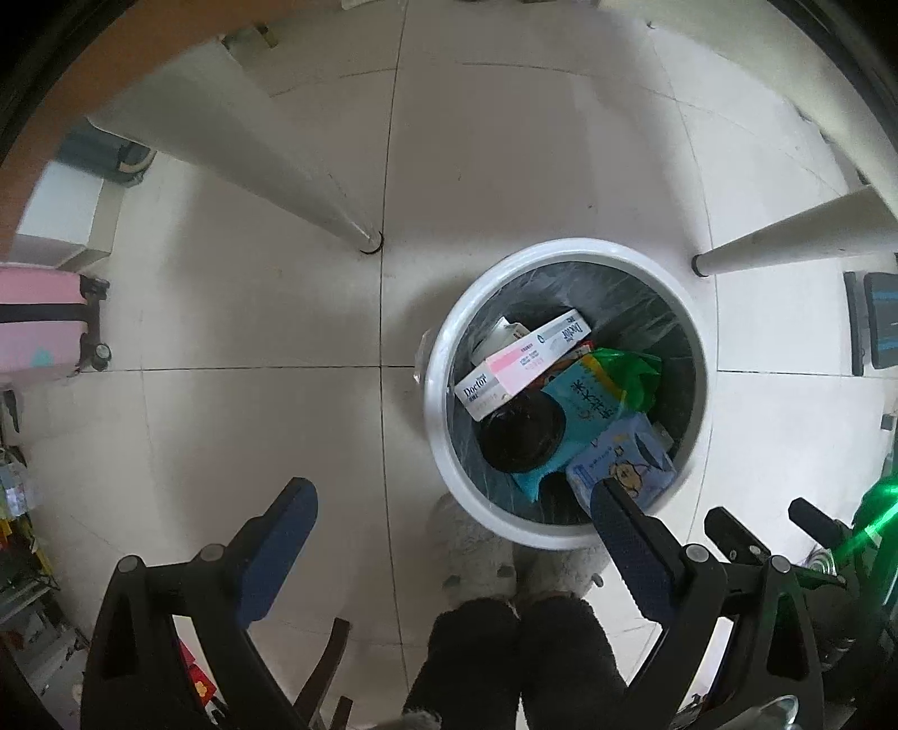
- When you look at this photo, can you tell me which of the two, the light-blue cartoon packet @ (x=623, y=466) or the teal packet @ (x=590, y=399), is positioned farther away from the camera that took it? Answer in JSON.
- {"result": "teal packet"}
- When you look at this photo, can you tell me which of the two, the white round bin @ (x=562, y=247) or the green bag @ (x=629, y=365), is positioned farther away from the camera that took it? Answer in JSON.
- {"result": "green bag"}
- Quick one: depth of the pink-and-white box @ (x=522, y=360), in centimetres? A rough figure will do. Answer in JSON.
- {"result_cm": 28}
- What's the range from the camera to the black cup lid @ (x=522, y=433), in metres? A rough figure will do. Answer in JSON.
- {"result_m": 0.29}
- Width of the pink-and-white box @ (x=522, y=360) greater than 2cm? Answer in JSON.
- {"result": true}
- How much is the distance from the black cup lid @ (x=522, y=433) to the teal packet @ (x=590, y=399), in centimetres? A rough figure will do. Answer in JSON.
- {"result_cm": 8}
